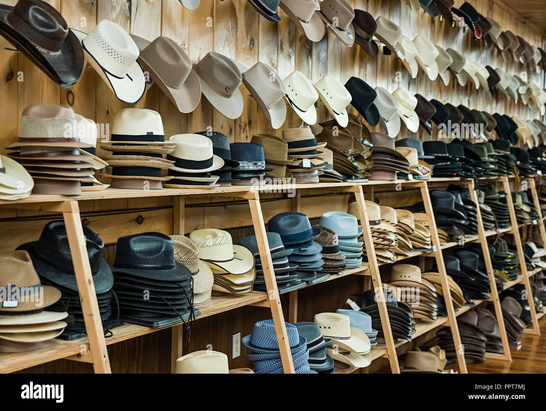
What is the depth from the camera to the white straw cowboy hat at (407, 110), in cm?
440.6
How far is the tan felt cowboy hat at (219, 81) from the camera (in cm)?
267.8
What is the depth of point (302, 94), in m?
3.209
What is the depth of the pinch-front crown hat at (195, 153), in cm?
237.5
